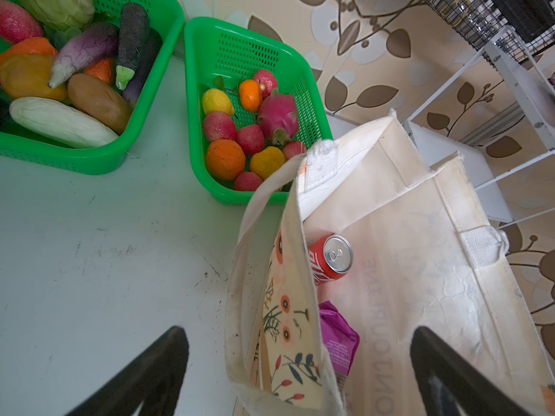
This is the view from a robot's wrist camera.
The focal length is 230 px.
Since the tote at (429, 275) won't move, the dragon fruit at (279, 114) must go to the right in the image to meet it.
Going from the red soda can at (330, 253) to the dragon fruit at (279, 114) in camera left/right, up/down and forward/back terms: 0.084 meters left, 0.229 meters up and 0.108 meters forward.
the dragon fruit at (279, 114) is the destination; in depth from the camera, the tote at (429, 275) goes farther
